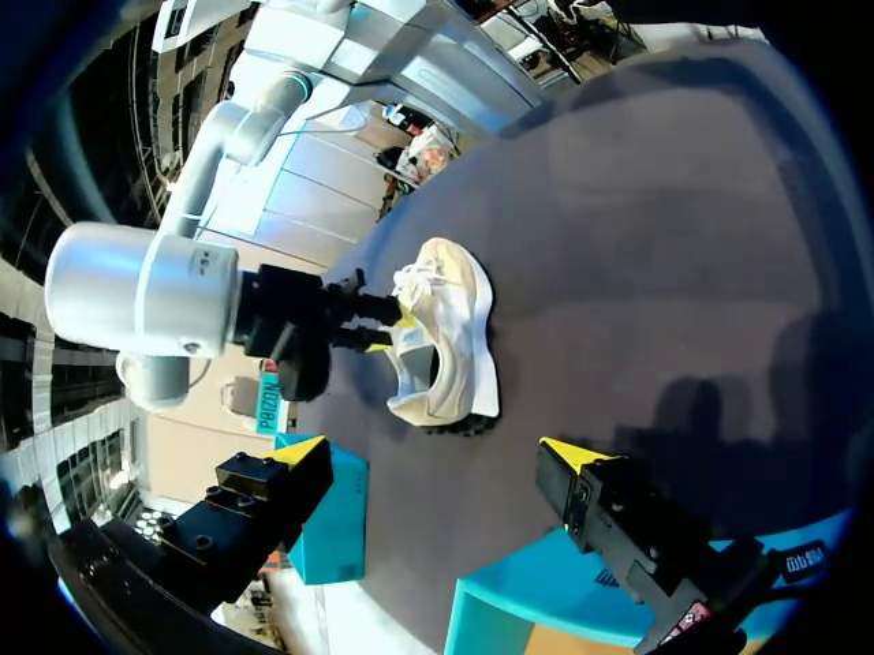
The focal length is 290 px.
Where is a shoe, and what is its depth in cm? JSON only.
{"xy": [432, 319], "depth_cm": 31.7}
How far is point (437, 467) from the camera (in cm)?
38.8
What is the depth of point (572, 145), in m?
0.315
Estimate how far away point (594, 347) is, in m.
0.258
